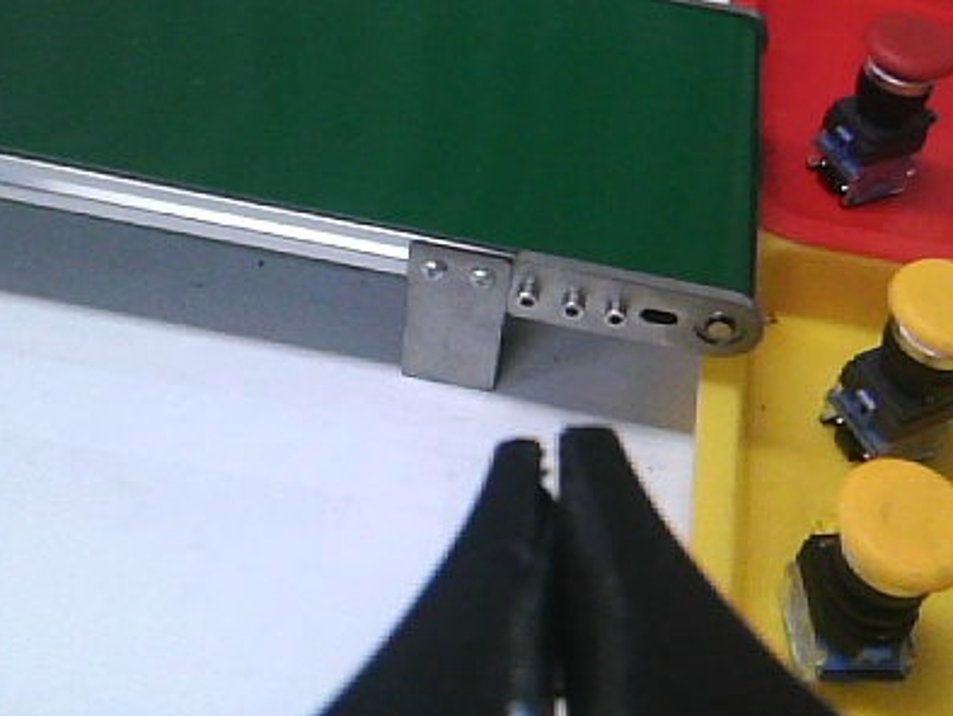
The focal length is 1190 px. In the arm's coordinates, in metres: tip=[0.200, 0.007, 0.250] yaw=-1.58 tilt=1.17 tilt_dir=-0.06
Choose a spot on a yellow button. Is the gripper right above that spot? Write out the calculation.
Yellow button: at (905, 526)
Spot straight below the gripper: below the picture
Gap right in the picture ≈ 0.105 m
Gap up in the picture ≈ 0.104 m
Picture right, in the arm's axes = (cos(yaw), sin(yaw)) = (cos(-1.58), sin(-1.58)) = (-0.009, -1.000)
Picture up, in the arm's axes = (-sin(yaw), cos(yaw)) = (1.000, -0.009)
Move = gap right * picture right + gap up * picture up = 0.105 * (-0.009, -1.000) + 0.104 * (1.000, -0.009) = (0.103, -0.106) m
Goal = tip + move = (0.200, 0.007) + (0.103, -0.106) = (0.303, -0.099) m
Length of the move = sqrt(0.103^2 + (-0.106)^2) = 0.148 m
Lined up (within 0.02 m)? 0.148 >= 0.02, so no
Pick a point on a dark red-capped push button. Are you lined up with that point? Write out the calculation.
Dark red-capped push button: at (917, 49)
Spot straight below the gripper: below the picture
Gap right in the picture ≈ 0.155 m
Gap up in the picture ≈ 0.308 m
Picture right, in the arm's axes = (cos(yaw), sin(yaw)) = (cos(-1.58), sin(-1.58)) = (-0.009, -1.000)
Picture up, in the arm's axes = (-sin(yaw), cos(yaw)) = (1.000, -0.009)
Move = gap right * picture right + gap up * picture up = 0.155 * (-0.009, -1.000) + 0.308 * (1.000, -0.009) = (0.307, -0.158) m
Goal = tip + move = (0.200, 0.007) + (0.307, -0.158) = (0.507, -0.151) m
Length of the move = sqrt(0.307^2 + (-0.158)^2) = 0.345 m
Lined up (within 0.02 m)? 0.345 >= 0.02, so no
